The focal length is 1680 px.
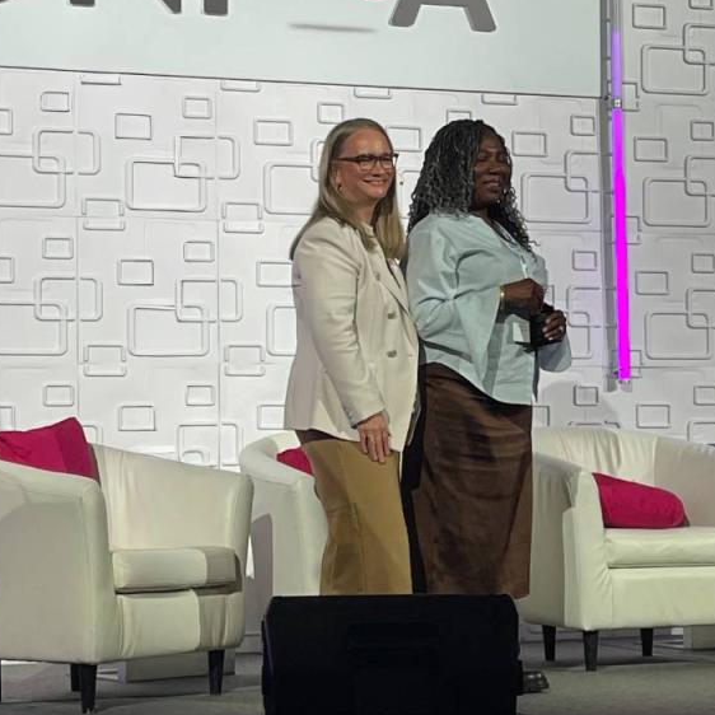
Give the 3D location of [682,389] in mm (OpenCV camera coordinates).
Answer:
(1205, 120, 6231)

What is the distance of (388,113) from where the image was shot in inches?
235

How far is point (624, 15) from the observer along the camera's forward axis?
6.22m

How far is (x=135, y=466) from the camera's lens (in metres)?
5.15

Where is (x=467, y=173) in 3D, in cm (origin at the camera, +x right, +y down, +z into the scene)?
(27, -45, 414)

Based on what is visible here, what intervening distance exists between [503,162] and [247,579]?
6.42 feet

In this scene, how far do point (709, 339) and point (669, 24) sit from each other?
3.88 feet

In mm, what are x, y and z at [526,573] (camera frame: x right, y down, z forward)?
(419, 536, 4175)

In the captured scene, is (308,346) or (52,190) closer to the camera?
(308,346)

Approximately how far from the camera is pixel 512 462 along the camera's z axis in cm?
414

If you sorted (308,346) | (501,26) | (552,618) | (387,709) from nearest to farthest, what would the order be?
(387,709)
(308,346)
(552,618)
(501,26)

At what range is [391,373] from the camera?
3.84 meters

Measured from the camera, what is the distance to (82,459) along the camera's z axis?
498cm

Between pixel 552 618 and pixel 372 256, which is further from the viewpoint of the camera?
pixel 552 618

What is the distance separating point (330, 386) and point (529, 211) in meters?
2.52

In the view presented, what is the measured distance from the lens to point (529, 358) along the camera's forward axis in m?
4.17

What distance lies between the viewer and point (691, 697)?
4460mm

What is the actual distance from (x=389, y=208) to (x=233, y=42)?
2.09m

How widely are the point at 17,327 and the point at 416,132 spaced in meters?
1.58

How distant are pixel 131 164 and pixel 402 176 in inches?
38.1

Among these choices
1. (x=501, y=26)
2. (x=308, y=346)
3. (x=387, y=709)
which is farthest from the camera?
(x=501, y=26)

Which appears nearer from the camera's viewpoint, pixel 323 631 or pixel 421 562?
pixel 323 631

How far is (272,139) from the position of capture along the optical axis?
586cm
